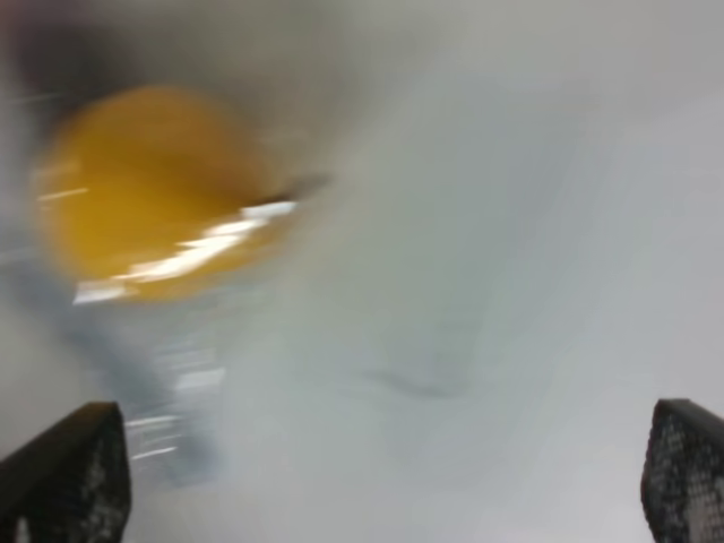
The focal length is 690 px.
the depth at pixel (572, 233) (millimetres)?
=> Depth: 208 mm.
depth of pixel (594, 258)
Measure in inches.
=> Depth: 8.2 in.
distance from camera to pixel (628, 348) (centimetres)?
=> Looks like 21.1 cm.
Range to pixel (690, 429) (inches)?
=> 4.4 in, roughly.
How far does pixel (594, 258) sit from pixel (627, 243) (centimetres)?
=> About 1.0 cm.
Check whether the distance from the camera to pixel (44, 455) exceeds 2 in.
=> yes
